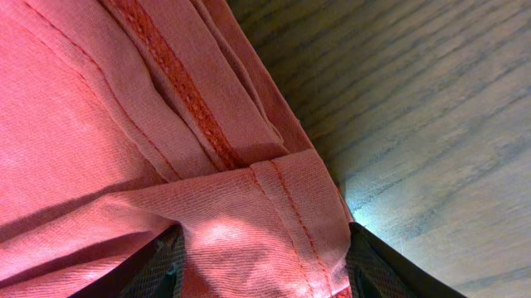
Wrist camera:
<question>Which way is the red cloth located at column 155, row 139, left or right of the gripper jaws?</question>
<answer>left</answer>
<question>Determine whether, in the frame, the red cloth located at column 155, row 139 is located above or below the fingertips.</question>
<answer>above</answer>
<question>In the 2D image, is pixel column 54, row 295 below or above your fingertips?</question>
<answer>below</answer>
